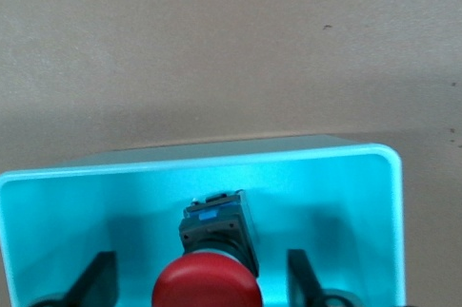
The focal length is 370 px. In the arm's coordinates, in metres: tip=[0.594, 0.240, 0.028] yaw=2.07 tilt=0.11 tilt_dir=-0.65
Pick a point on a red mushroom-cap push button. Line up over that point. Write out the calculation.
Red mushroom-cap push button: at (207, 303)
Spot straight below the gripper: (202, 265)
Error right in the picture ≈ 0.009 m
Error up in the picture ≈ 0.009 m (as if seen from straight overhead; perspective puts the point's pixel below the landing spot)
Picture right, in the arm's axes = (cos(yaw), sin(yaw)) = (cos(2.07), sin(2.07)) = (-0.479, 0.878)
Picture up, in the arm's axes = (-sin(yaw), cos(yaw)) = (-0.878, -0.479)
Move = error right * picture right + error up * picture up = 0.009 * (-0.479, 0.878) + 0.009 * (-0.878, -0.479) = (-0.012, 0.004) m
Goal = tip + move = (0.594, 0.240) + (-0.012, 0.004) = (0.582, 0.244) m
Distance to move = sqrt((-0.012)^2 + 0.004^2) = 0.013 m
Already lined up (within 0.02 m)? 0.013 < 0.02, so yes
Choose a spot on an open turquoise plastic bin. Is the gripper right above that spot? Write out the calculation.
Open turquoise plastic bin: at (365, 179)
Spot straight below the gripper: (202, 265)
Error right in the picture ≈ 0.069 m
Error up in the picture ≈ 0.041 m
Picture right, in the arm's axes = (cos(yaw), sin(yaw)) = (cos(2.07), sin(2.07)) = (-0.479, 0.878)
Picture up, in the arm's axes = (-sin(yaw), cos(yaw)) = (-0.878, -0.479)
Move = error right * picture right + error up * picture up = 0.069 * (-0.479, 0.878) + 0.041 * (-0.878, -0.479) = (-0.069, 0.041) m
Goal = tip + move = (0.594, 0.240) + (-0.069, 0.041) = (0.525, 0.281) m
Distance to move = sqrt((-0.069)^2 + 0.041^2) = 0.080 m
Lined up (within 0.02 m)? 0.080 >= 0.02, so no
